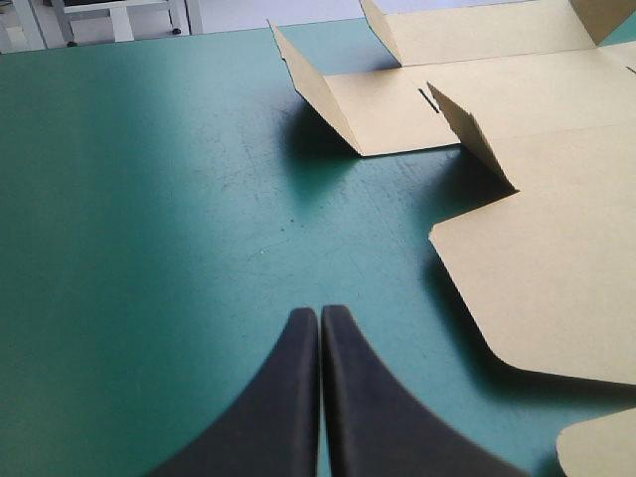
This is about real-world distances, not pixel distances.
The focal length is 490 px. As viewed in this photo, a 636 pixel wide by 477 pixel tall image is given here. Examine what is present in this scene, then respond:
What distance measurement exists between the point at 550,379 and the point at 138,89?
51.0 centimetres

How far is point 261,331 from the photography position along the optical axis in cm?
32.5

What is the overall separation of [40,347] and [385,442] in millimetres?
316

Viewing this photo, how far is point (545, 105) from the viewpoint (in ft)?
1.809

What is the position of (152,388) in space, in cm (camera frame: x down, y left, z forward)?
(10.3, 9.6, 29.3)

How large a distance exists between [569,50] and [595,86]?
0.346 ft

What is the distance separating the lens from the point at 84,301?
34.4 centimetres

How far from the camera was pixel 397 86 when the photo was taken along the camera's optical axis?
0.588 meters

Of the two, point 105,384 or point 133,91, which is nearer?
point 105,384

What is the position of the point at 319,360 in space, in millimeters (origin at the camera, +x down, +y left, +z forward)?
(29, -1, 98)

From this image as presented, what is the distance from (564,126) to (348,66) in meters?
0.266

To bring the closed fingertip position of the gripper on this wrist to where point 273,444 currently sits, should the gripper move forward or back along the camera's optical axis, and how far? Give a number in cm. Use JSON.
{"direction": "back", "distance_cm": 5.5}

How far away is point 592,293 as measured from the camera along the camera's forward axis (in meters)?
0.350

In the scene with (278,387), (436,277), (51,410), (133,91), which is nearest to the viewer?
(278,387)

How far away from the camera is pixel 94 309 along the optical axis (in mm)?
339

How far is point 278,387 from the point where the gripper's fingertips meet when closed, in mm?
39

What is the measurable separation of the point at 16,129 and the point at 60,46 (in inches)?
89.11

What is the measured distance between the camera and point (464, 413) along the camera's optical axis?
28.4 cm

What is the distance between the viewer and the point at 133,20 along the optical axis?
2.656 metres

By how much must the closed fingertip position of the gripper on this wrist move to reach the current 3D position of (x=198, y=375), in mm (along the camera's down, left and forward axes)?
(66, 72, 180)

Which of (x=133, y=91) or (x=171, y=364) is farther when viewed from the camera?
(x=133, y=91)

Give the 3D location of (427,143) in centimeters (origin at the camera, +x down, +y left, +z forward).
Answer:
(-7.1, -11.5, 49.9)

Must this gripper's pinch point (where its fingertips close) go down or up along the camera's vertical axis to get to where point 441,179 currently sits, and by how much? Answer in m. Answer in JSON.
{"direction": "up", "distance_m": 0.064}

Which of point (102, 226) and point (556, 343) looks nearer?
point (556, 343)

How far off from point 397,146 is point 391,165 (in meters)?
0.032

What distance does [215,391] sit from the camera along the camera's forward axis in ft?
0.958

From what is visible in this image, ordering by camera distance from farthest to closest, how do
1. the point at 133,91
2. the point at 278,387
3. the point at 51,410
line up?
the point at 133,91 → the point at 51,410 → the point at 278,387
